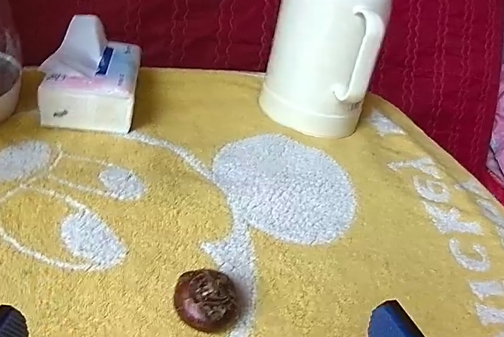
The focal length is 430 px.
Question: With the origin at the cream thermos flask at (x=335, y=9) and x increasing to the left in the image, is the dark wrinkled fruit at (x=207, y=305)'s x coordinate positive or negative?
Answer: positive

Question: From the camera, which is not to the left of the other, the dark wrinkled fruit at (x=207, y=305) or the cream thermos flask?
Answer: the cream thermos flask

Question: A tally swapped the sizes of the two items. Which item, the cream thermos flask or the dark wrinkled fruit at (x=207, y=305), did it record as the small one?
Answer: the cream thermos flask

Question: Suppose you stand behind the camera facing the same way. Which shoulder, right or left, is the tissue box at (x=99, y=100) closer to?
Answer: left

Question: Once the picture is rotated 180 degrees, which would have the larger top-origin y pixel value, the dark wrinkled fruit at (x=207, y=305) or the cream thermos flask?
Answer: the cream thermos flask

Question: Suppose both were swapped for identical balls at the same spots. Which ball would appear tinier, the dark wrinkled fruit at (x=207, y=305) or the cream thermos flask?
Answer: the cream thermos flask

